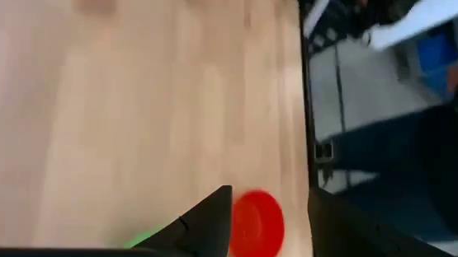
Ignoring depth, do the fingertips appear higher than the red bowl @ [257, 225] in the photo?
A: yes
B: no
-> A
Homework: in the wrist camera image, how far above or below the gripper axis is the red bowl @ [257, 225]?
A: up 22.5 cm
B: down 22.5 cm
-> B
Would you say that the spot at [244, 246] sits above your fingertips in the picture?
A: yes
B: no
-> B
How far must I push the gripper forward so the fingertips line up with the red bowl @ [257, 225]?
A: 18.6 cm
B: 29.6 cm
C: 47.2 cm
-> B
